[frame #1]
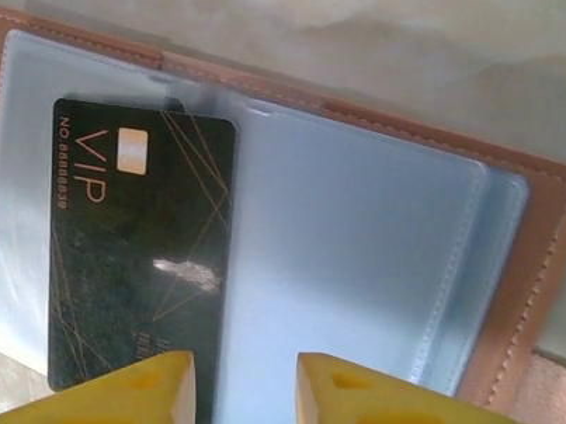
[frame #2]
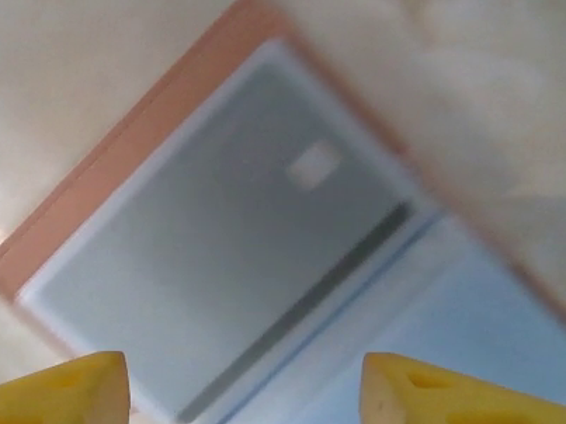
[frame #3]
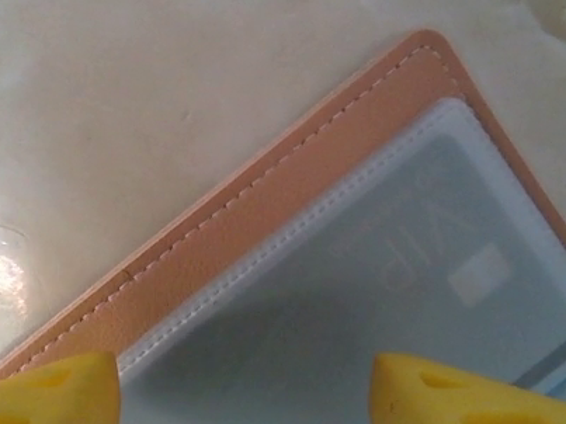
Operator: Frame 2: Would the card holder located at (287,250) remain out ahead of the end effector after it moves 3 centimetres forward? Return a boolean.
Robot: True
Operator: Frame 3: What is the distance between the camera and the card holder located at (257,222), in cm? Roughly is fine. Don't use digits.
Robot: Ten centimetres.
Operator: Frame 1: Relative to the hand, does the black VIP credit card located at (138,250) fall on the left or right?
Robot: Left.
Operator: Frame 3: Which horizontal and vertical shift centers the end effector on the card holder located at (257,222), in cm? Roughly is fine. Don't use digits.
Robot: Zero centimetres to the right / two centimetres up.
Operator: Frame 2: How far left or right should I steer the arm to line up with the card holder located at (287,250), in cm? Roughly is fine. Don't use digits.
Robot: One centimetre to the right.
